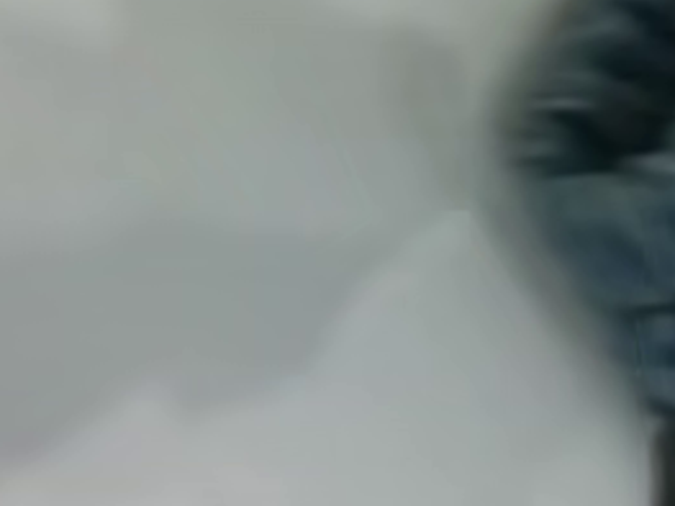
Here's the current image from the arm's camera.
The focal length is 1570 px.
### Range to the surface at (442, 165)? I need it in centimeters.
About 21.8 cm.

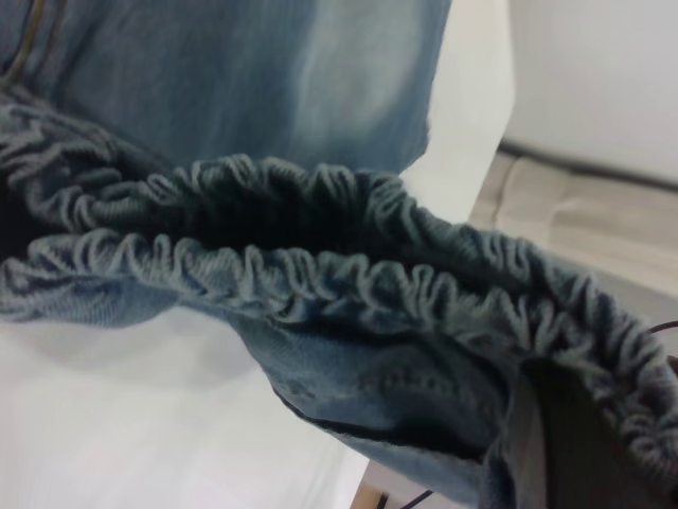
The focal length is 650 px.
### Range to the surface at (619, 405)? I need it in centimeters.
About 10.9 cm.

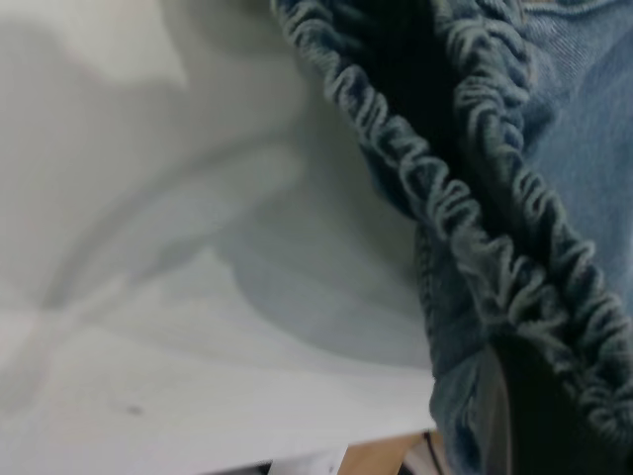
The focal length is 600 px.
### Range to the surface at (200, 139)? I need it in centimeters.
About 18.2 cm.

